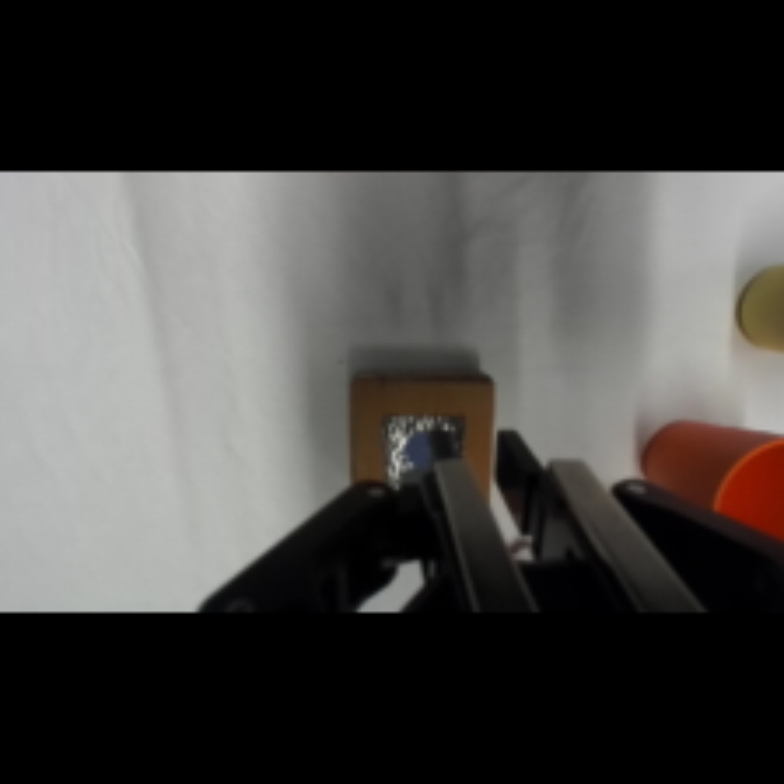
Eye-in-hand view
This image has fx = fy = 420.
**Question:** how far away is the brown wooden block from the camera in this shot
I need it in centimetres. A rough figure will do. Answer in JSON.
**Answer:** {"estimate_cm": 25}

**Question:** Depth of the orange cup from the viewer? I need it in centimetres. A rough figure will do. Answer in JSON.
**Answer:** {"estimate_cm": 28}

